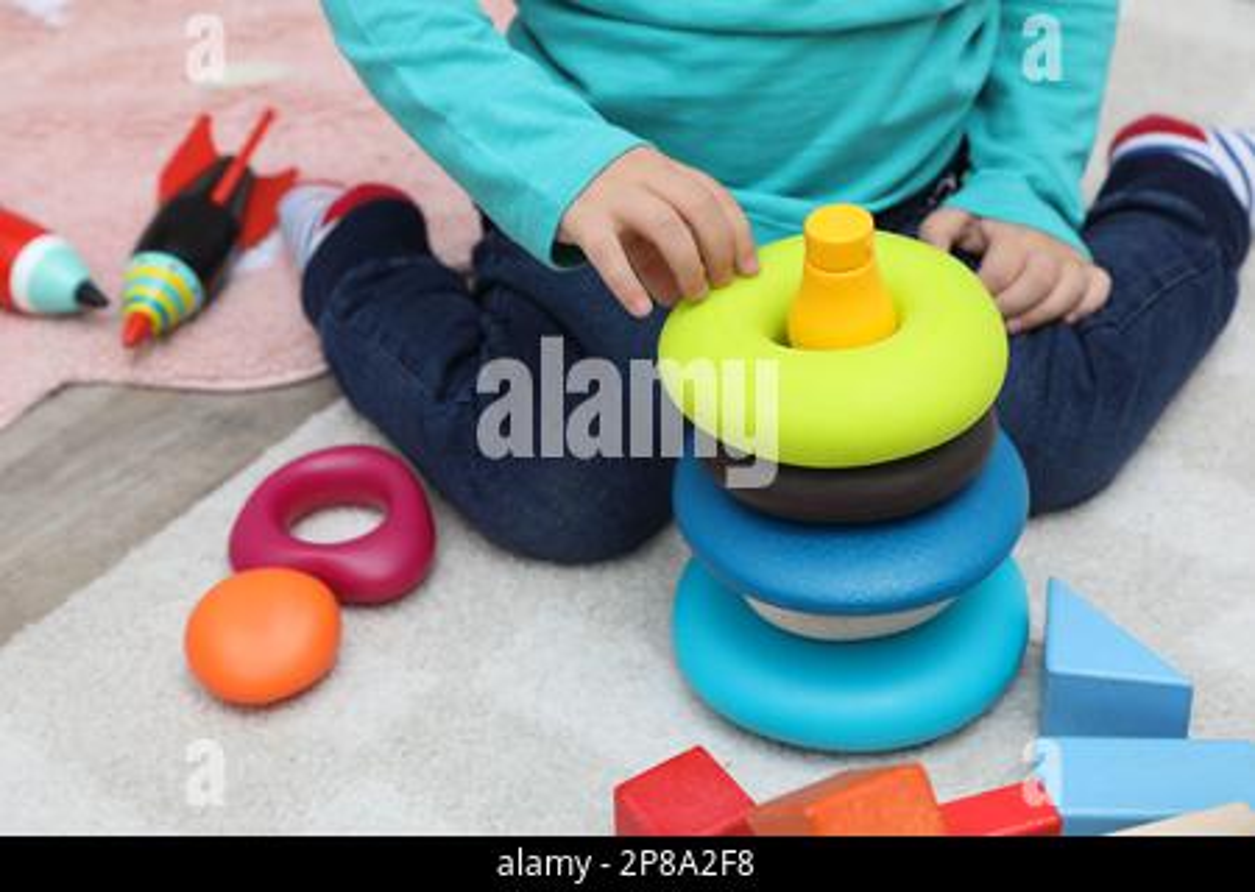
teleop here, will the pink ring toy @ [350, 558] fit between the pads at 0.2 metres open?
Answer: Yes.
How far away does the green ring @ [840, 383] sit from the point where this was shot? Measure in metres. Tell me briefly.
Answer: From the lens, the green ring @ [840, 383] is about 1.17 metres away.
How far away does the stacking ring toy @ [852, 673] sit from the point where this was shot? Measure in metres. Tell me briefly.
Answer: From the viewpoint of this photo, the stacking ring toy @ [852, 673] is 1.27 metres away.
